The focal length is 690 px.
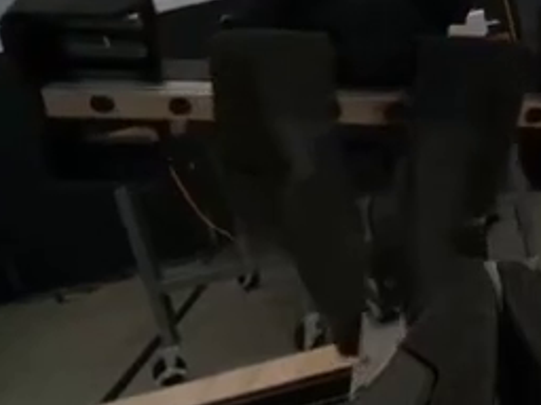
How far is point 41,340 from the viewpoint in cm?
398.0

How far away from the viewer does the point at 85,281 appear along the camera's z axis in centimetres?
440.9

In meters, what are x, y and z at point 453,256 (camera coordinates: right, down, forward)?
(0.039, 0.012, 0.143)

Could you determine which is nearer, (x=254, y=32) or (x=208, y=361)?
(x=254, y=32)

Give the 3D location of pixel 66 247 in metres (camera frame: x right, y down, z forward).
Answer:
(-1.154, 0.261, 4.417)

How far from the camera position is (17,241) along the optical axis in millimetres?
4461

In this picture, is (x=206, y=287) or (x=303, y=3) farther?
(x=206, y=287)

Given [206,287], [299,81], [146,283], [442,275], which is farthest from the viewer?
[206,287]

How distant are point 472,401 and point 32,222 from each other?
15.038 ft

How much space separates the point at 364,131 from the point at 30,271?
4.501 m

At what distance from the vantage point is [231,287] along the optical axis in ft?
12.483

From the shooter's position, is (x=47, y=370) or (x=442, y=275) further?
(x=47, y=370)

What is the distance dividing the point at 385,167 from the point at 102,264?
14.151 feet

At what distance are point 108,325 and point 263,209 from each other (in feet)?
12.474

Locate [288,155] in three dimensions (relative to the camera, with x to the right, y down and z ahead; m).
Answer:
(0.005, -0.011, 0.166)

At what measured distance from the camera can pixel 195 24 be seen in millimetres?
4470

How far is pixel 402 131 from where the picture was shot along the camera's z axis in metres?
0.198

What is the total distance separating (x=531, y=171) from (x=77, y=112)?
13.5 centimetres

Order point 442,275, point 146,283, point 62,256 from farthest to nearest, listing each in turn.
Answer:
point 62,256 > point 146,283 > point 442,275

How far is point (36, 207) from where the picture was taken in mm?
4420

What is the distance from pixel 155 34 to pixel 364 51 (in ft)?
0.192

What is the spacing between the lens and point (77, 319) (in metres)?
4.197

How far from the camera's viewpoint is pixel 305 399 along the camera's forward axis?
21.82 inches
